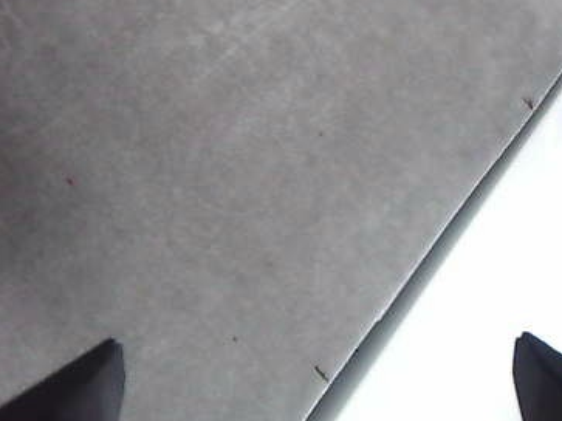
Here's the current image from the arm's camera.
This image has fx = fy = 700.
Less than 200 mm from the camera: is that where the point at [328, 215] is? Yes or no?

no

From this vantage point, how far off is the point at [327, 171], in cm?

35.1 cm

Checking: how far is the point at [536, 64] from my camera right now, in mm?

436 mm

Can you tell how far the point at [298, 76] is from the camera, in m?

0.355 m

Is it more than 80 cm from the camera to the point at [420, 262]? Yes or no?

no

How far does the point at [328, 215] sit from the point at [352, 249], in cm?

2.1 cm

